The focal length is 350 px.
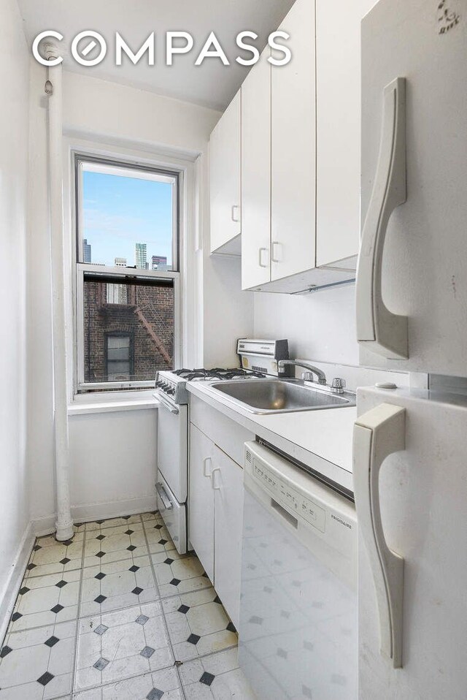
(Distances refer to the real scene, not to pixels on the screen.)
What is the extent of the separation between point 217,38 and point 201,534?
2677 millimetres

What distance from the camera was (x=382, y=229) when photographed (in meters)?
0.49

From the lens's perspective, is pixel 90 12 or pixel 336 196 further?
pixel 90 12

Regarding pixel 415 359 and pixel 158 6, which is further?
pixel 158 6

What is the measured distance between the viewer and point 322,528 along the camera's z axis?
2.45 feet

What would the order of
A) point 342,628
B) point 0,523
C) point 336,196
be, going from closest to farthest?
point 342,628 < point 336,196 < point 0,523

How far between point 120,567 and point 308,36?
2548 mm

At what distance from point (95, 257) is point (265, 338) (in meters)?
1.33

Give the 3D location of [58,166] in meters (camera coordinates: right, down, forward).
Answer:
(-1.05, -1.09, 2.12)

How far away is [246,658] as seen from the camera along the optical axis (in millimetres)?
1168

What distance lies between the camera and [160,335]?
271 cm

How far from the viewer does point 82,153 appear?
244 cm

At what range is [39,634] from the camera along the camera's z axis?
1467mm

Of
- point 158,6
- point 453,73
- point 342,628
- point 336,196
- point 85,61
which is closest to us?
point 453,73

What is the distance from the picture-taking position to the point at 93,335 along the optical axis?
2510 millimetres

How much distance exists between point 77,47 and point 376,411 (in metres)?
2.68

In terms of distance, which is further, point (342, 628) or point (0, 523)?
point (0, 523)

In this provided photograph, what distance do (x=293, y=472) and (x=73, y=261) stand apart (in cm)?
218

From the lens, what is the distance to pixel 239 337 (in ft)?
8.68

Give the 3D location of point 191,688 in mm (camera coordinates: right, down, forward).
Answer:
(-146, 1175, 1232)

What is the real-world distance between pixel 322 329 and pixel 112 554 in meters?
1.72

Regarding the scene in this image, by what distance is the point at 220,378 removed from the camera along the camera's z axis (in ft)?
6.75

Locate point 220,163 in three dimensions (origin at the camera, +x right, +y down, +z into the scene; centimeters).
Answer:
(-8, -121, 230)
